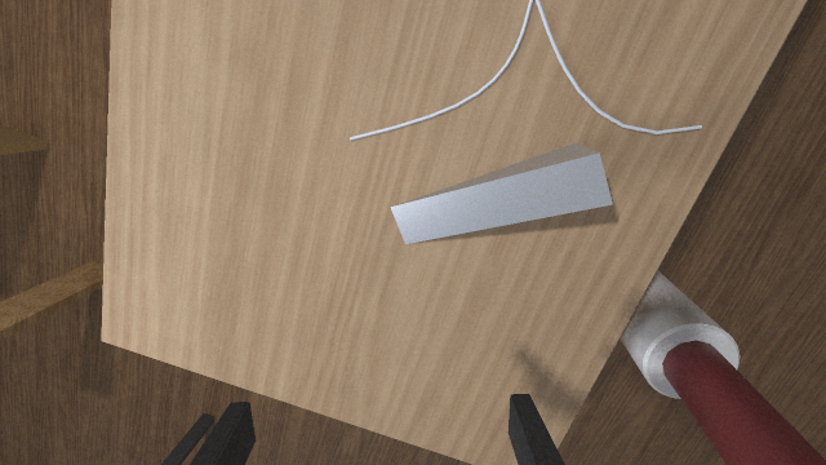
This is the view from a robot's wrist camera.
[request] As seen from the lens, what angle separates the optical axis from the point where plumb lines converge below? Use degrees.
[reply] 20°.
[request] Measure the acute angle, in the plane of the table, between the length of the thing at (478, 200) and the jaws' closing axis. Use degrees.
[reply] 20°.
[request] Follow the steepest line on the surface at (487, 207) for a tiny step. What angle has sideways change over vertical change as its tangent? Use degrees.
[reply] 69°.
